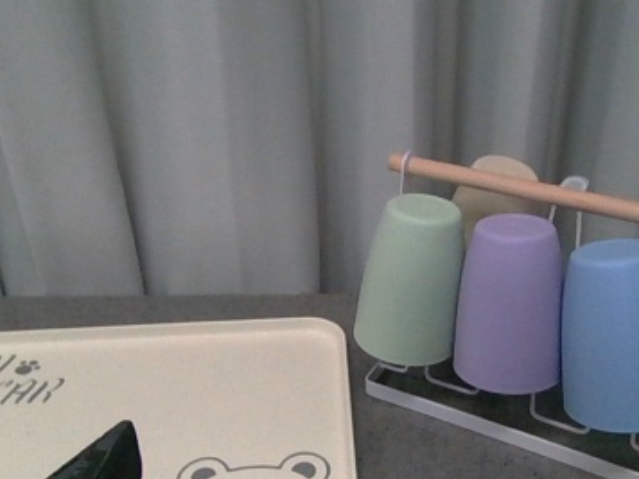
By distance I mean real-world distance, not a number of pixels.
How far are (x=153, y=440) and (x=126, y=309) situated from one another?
19.7cm

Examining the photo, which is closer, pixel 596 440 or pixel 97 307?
pixel 596 440

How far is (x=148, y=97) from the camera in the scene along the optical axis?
62.8cm

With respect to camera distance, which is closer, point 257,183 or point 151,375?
point 151,375

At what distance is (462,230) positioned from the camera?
0.476 meters

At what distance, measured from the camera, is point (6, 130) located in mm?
613

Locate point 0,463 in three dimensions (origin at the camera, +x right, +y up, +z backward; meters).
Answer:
(-0.225, -0.159, -0.509)

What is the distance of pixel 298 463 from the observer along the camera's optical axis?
1.603 ft

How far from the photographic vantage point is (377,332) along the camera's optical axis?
1.645 ft

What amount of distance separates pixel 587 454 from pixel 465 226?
18.2cm

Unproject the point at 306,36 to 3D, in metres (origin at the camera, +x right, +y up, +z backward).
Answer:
(-0.010, 0.169, -0.608)

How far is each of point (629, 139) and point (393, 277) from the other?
0.974 feet

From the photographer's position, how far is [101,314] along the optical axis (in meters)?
0.685

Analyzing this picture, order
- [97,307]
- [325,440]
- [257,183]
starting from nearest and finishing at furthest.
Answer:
[325,440] → [257,183] → [97,307]

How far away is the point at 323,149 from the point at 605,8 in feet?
0.896

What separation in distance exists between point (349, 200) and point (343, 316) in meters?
0.110

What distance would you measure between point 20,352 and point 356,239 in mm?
317

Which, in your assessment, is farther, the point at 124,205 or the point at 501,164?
the point at 124,205

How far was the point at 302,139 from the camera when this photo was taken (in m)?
0.641

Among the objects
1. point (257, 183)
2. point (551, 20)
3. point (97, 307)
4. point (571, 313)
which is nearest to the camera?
point (571, 313)

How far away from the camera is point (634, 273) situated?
40.2cm

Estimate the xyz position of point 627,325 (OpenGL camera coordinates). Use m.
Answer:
(0.180, -0.050, -0.404)

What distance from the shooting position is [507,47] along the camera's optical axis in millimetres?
612
